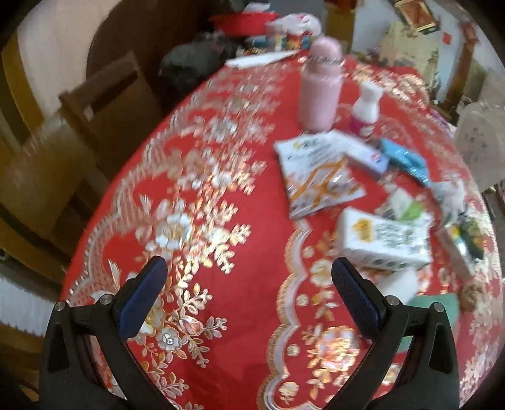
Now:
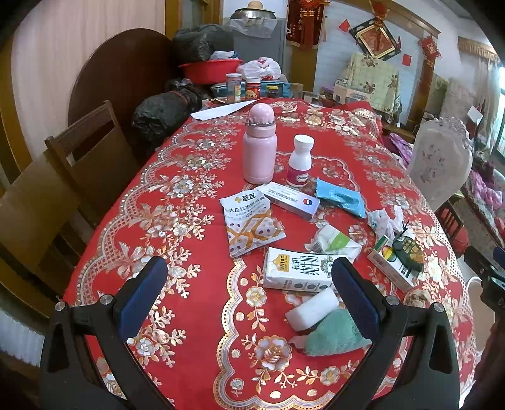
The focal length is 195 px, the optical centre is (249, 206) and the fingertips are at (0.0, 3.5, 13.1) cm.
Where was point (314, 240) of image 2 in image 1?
[386, 205]
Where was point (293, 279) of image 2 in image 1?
[375, 253]
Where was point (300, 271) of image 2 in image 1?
[383, 243]
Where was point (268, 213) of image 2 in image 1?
[341, 164]
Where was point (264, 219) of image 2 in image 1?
[337, 170]
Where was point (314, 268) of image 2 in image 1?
[397, 240]
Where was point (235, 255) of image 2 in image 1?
[297, 216]
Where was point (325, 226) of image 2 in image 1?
[397, 190]
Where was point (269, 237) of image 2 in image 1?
[343, 194]
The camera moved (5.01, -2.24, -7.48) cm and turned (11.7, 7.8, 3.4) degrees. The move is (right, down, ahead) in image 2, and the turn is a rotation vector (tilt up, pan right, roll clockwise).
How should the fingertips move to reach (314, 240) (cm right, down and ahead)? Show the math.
In image 1: (386, 205)
Lens distortion: too large to triangulate
Depth ≈ 31.7 cm
Right of the camera ≈ 11.1 cm
Down from the camera ≈ 5.8 cm
Offset = (right, down, depth) - fingertips = (11.1, 5.8, 31.7) - (0.0, 3.5, 13.1) = (11.1, 2.3, 18.6) cm
Between the fingers? no
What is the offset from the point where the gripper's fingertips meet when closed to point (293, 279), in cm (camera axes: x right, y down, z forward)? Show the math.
In image 1: (375, 253)
Lens distortion: too large to triangulate
Depth ≈ 23.8 cm
Right of the camera ≈ 5.7 cm
Down from the camera ≈ 9.5 cm
Offset = (right, down, depth) - fingertips = (5.7, 9.5, 23.8) - (0.0, 3.5, 13.1) = (5.7, 6.0, 10.7) cm
Between the fingers? no
